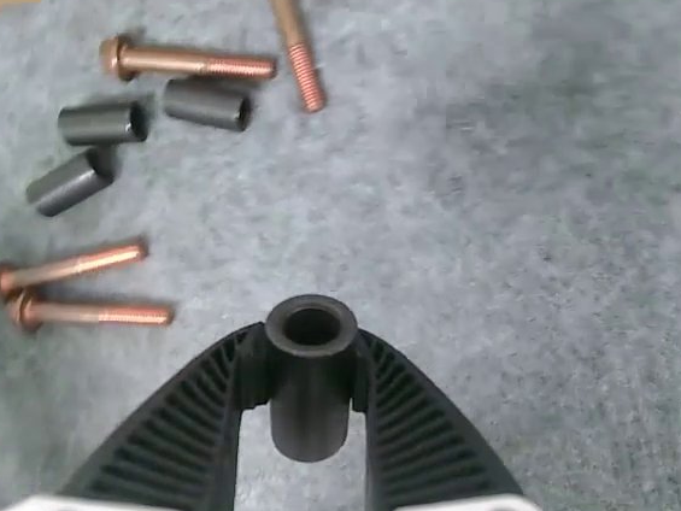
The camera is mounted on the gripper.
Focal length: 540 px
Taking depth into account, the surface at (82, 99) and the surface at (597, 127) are 23 cm apart.
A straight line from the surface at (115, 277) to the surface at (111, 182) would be 4 cm long.
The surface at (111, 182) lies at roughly 25 cm from the camera.
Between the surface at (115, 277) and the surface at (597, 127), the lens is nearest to the surface at (597, 127).
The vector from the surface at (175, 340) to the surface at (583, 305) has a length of 18 cm.
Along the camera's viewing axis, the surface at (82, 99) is 25 cm out.
